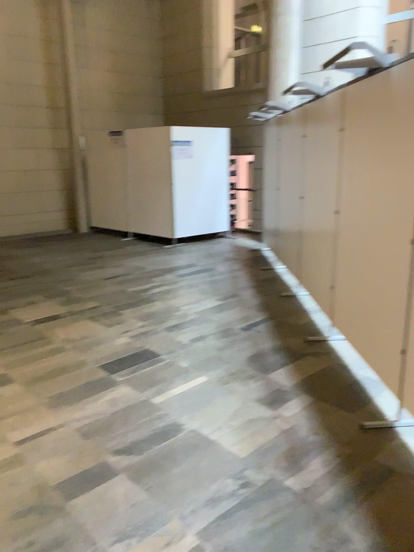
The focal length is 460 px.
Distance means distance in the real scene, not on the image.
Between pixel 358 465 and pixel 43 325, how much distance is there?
296cm

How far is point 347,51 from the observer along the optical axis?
7.58ft

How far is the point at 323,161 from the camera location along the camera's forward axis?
369 centimetres

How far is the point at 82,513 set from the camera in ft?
6.49

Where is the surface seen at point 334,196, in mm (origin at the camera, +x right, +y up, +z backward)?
(956, 591, -3471)

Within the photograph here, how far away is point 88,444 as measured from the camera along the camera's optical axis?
8.02 feet

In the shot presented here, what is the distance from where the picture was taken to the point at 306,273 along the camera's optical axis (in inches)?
178

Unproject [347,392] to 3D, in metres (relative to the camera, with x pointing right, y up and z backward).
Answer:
(0.89, -0.76, -2.94)

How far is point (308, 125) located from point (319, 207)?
844 mm

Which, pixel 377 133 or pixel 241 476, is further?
pixel 377 133

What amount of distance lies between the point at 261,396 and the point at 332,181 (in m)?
1.72

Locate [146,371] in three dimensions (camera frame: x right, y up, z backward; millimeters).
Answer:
(-438, -690, -3279)

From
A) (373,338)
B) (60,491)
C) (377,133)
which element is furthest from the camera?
(373,338)

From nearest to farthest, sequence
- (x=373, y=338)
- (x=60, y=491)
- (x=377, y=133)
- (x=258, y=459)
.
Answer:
(x=60, y=491), (x=258, y=459), (x=377, y=133), (x=373, y=338)

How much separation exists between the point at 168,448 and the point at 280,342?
160cm

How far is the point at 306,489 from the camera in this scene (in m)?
2.10

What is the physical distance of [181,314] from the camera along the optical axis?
4.40m

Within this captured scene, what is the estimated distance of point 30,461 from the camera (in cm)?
232

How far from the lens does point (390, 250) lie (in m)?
2.52

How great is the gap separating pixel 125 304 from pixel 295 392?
2284 mm

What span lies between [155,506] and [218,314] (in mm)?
2481

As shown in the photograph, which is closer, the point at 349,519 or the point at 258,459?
the point at 349,519
